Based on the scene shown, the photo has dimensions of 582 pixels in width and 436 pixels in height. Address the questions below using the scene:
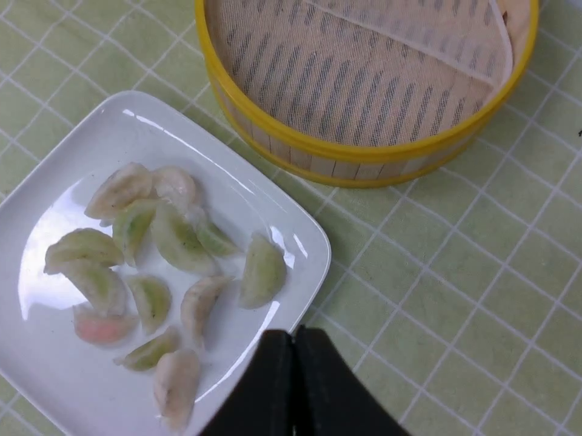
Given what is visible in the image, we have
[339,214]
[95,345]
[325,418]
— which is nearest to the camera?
[325,418]

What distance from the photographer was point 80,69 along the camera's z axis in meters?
0.48

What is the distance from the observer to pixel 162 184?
43.0 centimetres

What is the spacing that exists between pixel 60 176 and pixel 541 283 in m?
0.39

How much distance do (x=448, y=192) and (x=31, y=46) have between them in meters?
0.38

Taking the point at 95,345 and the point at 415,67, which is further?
the point at 415,67

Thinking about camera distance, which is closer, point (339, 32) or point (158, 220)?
point (158, 220)

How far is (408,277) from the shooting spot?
0.44 m

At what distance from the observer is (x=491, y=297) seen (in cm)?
43.6

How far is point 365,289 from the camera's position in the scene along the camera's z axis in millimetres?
433

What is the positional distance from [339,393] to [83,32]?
0.48 m

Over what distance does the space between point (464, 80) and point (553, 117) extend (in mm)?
94

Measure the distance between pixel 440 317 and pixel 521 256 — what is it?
8.3 cm

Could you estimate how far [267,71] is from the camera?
452 millimetres

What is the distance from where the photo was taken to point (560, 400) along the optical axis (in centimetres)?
41.6

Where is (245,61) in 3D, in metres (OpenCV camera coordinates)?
(-0.037, -0.129, 0.454)

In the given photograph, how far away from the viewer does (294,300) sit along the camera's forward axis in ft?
1.36

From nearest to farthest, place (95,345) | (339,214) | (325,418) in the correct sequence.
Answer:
(325,418), (95,345), (339,214)

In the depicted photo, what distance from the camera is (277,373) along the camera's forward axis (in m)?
0.09

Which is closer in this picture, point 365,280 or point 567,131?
point 365,280

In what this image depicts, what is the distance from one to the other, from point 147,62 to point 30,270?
0.20 meters

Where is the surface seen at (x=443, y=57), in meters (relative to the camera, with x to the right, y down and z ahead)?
(0.121, -0.128, 0.445)

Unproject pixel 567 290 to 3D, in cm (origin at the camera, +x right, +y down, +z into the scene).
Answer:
(21.6, 5.7, 43.8)
